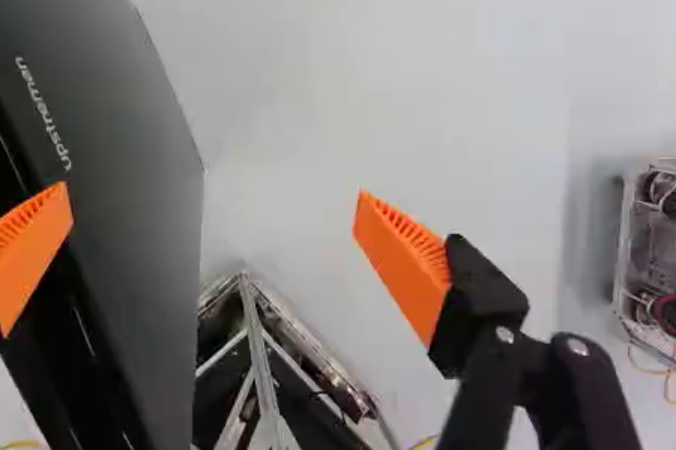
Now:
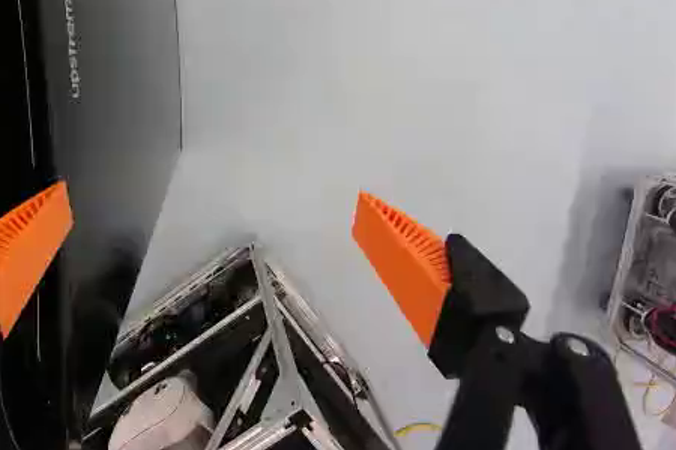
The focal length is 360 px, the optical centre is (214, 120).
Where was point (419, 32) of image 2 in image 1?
[387, 42]
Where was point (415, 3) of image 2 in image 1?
[379, 15]
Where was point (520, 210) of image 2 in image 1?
[511, 209]
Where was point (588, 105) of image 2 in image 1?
[566, 97]
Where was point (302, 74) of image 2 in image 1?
[275, 95]
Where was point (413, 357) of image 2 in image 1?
[420, 370]
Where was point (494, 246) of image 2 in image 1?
[489, 248]
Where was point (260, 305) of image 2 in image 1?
[246, 339]
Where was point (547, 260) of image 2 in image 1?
[545, 256]
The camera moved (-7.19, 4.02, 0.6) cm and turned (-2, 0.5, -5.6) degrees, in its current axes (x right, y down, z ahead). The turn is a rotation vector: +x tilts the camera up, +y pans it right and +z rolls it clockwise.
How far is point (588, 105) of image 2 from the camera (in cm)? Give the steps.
In image 1: (566, 97)
Lens distortion: too large to triangulate
Depth by eye ≈ 97.9 cm
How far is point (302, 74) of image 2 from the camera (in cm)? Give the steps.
In image 1: (275, 95)
Lens distortion: small
Without the rotation = (275, 95) rotated by (2, -0.5, 5.6) degrees = (275, 88)
Shift in x = 275 − 302 = -27 px
Pixels from centre = 275 − 214 = 61 px
Depth = (focal length × move right − pixels from centre × move ahead) ÷ shift = (360 × (-7.19) − 61 × 0.6) ÷ (-27) = (-2588.4 − 36.6) ÷ (-27) = -2625 ÷ (-27) = 97.2 cm
